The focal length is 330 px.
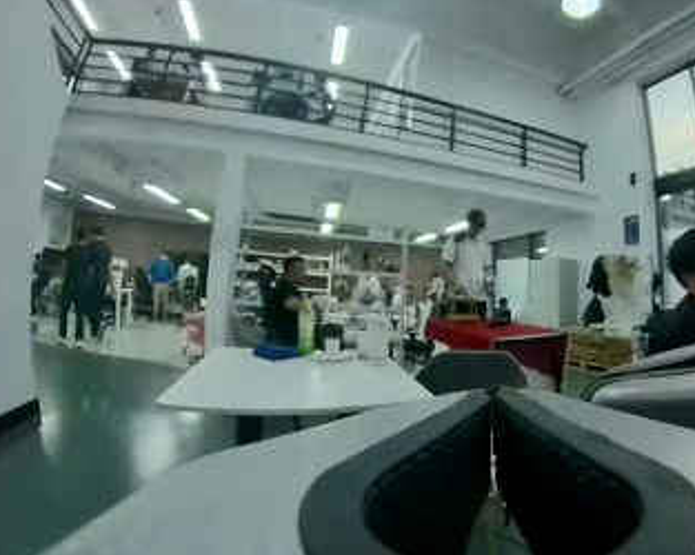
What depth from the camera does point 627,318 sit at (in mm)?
3575

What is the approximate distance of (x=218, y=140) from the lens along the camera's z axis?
145.71 inches

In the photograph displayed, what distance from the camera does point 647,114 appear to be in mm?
3287

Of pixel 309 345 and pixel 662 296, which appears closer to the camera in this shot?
pixel 309 345

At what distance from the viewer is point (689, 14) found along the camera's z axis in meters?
1.842

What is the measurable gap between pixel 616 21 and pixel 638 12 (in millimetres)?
381

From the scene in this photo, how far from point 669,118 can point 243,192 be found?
5.786m

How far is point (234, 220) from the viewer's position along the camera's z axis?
147.66 inches

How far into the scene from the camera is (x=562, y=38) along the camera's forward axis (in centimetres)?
367.9

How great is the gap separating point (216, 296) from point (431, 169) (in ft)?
9.378

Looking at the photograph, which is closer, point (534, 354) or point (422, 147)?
point (534, 354)

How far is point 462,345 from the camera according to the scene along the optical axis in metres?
2.197

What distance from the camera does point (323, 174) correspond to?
4231mm

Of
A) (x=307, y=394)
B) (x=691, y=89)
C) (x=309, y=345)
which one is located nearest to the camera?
(x=307, y=394)

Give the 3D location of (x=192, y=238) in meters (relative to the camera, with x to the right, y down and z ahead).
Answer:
(-2.879, -0.640, 6.436)

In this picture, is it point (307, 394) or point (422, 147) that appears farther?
point (422, 147)

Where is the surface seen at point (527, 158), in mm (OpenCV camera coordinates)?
(2627, -1799, 4339)

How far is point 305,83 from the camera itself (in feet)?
13.411

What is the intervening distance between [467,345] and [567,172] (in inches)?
162.54

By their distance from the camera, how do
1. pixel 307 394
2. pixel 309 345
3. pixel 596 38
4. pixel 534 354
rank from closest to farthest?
1. pixel 307 394
2. pixel 309 345
3. pixel 534 354
4. pixel 596 38

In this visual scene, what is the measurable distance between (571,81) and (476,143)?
2.309 meters

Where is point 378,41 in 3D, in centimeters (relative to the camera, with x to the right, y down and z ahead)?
(25.3, -392.2, 491.0)

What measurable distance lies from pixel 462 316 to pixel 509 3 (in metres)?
4.468
